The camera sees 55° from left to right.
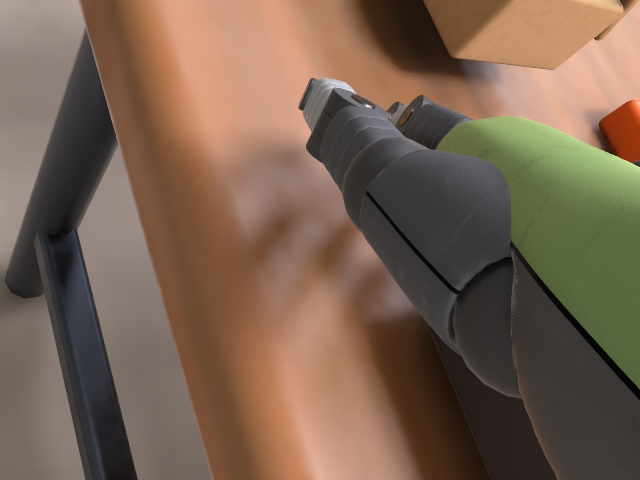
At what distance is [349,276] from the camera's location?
9.37 inches

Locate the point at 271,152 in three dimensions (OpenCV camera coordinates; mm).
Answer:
(-19, -35, 246)

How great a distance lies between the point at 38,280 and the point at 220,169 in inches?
31.31

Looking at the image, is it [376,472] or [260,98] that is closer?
[376,472]

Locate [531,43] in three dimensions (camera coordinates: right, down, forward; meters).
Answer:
(0.107, -0.100, 0.310)

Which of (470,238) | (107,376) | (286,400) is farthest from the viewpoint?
(107,376)

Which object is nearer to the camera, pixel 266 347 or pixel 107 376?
pixel 266 347

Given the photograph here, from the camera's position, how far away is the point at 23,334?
94.3 centimetres

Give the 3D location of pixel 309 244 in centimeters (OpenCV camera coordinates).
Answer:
(-0.4, 0.2, 23.5)

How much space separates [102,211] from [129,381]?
0.313 metres

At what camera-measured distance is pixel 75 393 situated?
28.78 inches

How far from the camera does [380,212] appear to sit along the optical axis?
11.3 cm

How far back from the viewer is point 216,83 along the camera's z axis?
247mm

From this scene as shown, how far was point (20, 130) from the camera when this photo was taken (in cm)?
108.9

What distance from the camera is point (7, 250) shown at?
0.986 meters

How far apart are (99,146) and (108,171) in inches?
20.66

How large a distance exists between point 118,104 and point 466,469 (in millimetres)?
201

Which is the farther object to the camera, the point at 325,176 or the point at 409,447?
the point at 325,176

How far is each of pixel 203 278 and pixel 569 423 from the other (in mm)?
163

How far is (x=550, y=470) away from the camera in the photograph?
0.600 ft

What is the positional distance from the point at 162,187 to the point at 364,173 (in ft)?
0.424

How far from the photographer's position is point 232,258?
0.216 meters

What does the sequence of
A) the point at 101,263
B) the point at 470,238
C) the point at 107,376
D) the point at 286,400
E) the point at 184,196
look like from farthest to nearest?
the point at 101,263, the point at 107,376, the point at 184,196, the point at 286,400, the point at 470,238
